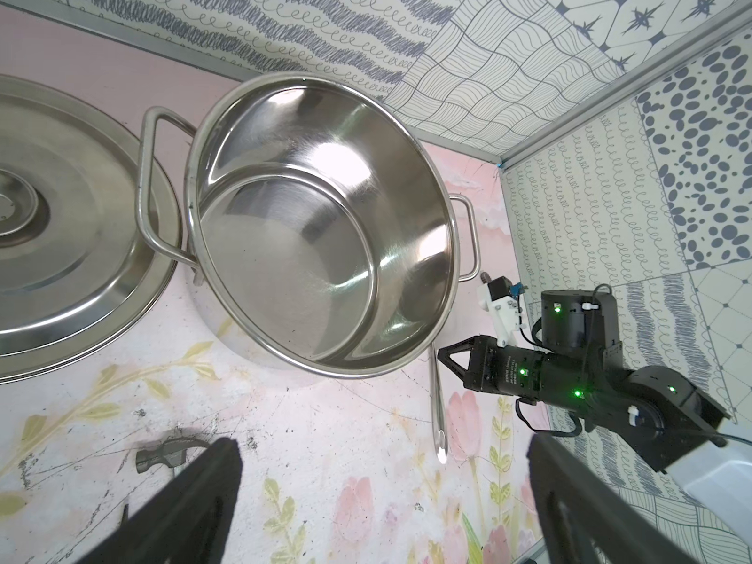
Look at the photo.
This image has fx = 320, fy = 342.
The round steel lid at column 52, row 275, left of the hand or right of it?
left
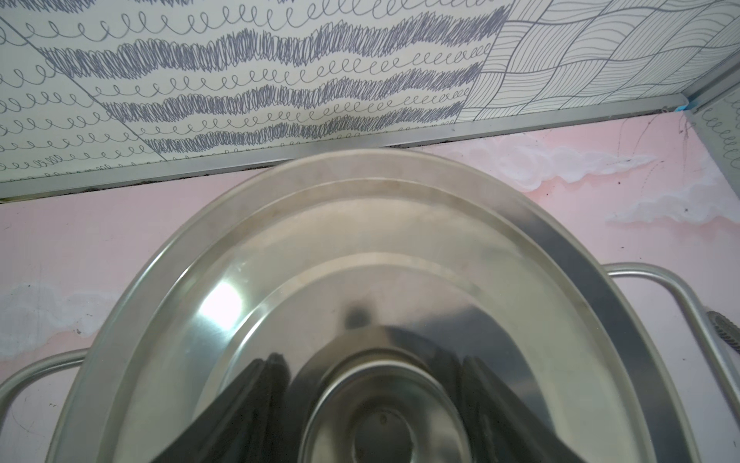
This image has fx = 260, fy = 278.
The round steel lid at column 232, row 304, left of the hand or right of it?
left
